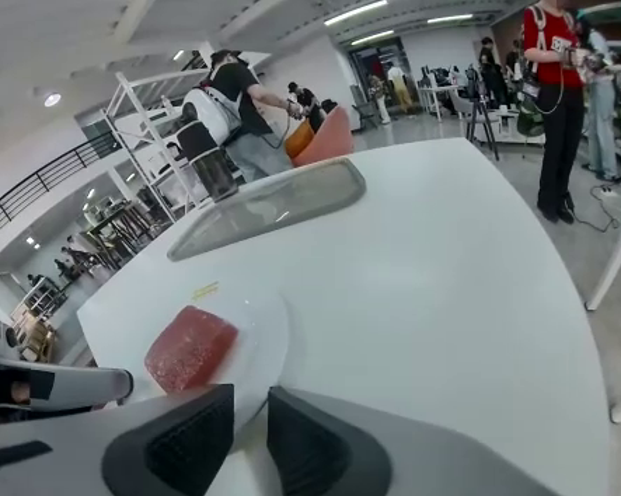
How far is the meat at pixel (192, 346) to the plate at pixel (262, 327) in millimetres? 53 mm
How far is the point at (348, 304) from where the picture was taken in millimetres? 148 mm
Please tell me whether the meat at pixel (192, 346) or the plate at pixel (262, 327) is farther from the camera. the plate
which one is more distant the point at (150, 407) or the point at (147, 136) the point at (147, 136)
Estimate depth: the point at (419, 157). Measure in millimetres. 357 mm
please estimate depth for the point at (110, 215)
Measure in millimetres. 2213 mm
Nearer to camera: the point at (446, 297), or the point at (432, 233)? the point at (446, 297)
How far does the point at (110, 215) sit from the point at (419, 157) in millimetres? 3568 mm
